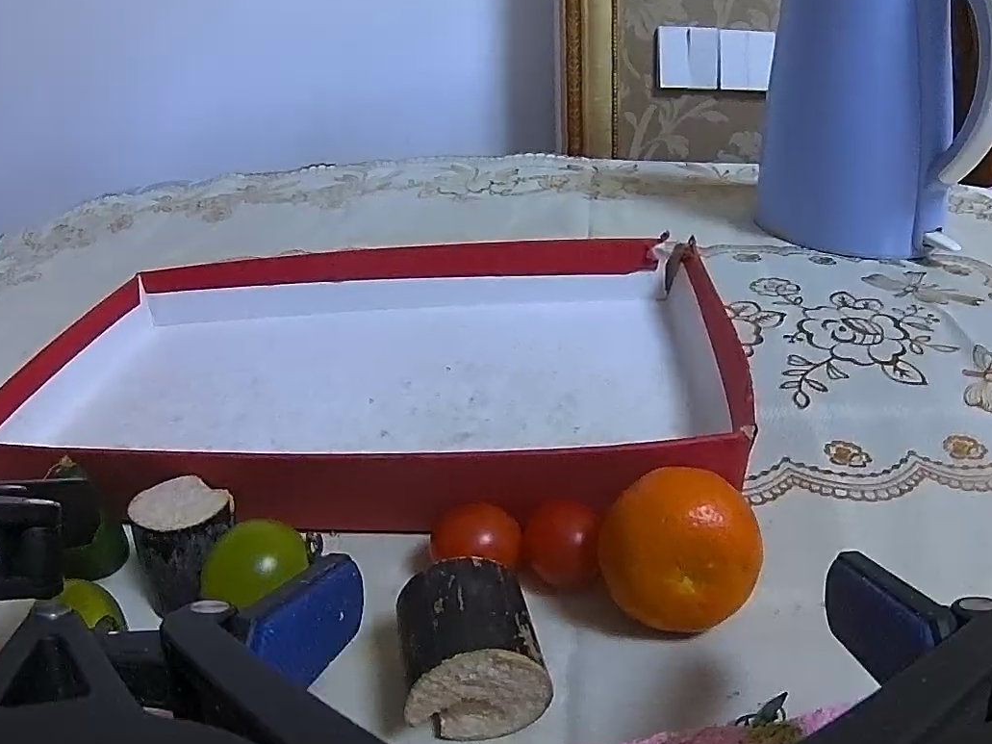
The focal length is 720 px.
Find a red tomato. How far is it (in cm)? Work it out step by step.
Location: (563, 530)
Edge pixels: (560, 500), (560, 589)
Size in pixels = 589 − 500 = 89 px
Physical size ≈ 2.6 cm
Distance = focal length × physical size ÷ size in pixels = 720 × 2.6 ÷ 89 = 21.0 cm
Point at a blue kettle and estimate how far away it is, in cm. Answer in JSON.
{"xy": [862, 162], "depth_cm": 43.6}
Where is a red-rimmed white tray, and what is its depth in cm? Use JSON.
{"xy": [387, 387], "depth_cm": 30.6}
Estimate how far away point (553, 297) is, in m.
0.38
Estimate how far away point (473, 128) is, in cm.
99.9
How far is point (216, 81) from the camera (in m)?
0.89
